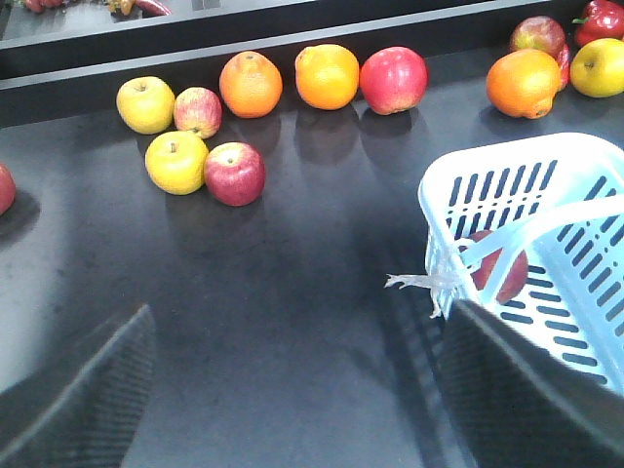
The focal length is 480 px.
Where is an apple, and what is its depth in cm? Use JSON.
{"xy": [395, 73], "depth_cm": 65.2}
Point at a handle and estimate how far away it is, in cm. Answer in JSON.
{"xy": [519, 233], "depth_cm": 31.7}
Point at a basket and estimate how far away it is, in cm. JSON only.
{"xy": [547, 192], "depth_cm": 50.7}
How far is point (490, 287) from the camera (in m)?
0.354
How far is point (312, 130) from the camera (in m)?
0.712
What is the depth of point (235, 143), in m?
0.607
